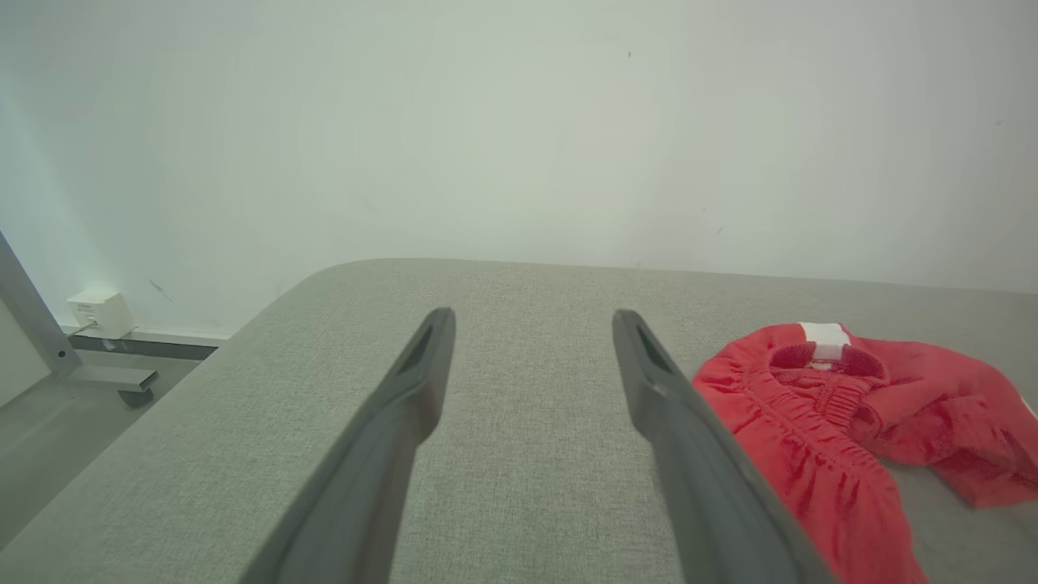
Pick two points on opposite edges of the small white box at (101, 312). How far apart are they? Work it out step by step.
True span ≈ 12.1 cm
Opposite edges: (88, 288), (116, 339)
Span in pixels = √((116 - 88)² + (339 - 288)²) = 58 px
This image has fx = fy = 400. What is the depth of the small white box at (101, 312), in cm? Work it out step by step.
Depth = focal length · true span / span in pixels = 400 · 12.1 / 58 = 83.4 cm
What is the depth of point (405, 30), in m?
0.534
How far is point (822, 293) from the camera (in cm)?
42.1
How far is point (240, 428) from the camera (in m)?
0.261
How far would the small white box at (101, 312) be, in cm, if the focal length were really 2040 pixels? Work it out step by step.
Depth = focal length · true span / span in pixels = 2040 · 12.1 / 58 = 425.6 cm
